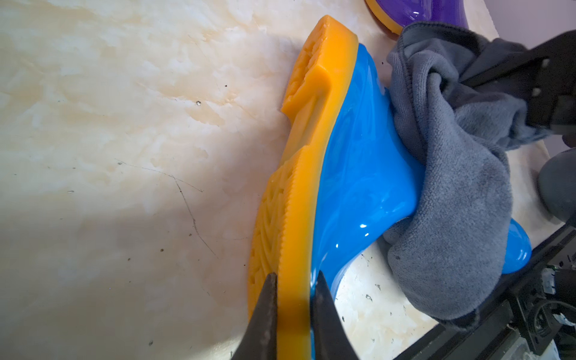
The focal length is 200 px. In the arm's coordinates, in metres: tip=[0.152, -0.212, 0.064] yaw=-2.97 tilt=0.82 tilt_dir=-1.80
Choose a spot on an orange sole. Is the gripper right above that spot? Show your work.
Orange sole: at (311, 149)
Where the gripper would land: (289, 287)
Error right in the picture: about 0.005 m
Error up in the picture: about 0.059 m
Picture right, in the arm's axes = (cos(yaw), sin(yaw)) = (cos(-2.97), sin(-2.97)) = (-0.985, -0.171)
Picture up, in the arm's axes = (-sin(yaw), cos(yaw)) = (0.171, -0.985)
Move = error right * picture right + error up * picture up = 0.005 * (-0.985, -0.171) + 0.059 * (0.171, -0.985) = (0.005, -0.059) m
New position = tip + move = (0.152, -0.212) + (0.005, -0.059) = (0.157, -0.271) m
Length of the move = sqrt(0.005^2 + (-0.059)^2) = 0.059 m
Lined up (within 0.02 m)? 0.059 >= 0.02, so no
